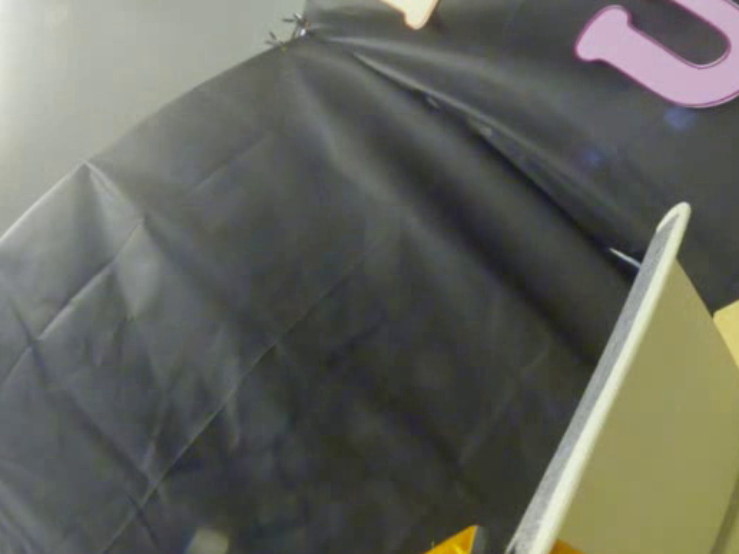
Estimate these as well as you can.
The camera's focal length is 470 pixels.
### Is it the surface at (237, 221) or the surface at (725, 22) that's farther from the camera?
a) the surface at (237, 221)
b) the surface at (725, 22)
a

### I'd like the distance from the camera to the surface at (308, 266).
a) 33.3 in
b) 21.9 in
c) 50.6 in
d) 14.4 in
a

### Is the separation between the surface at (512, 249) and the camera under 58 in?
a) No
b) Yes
b

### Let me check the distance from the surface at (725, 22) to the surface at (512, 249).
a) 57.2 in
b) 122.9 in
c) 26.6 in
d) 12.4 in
c

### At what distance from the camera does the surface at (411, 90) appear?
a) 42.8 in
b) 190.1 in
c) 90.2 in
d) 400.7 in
a

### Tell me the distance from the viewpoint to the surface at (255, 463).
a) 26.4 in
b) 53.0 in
a

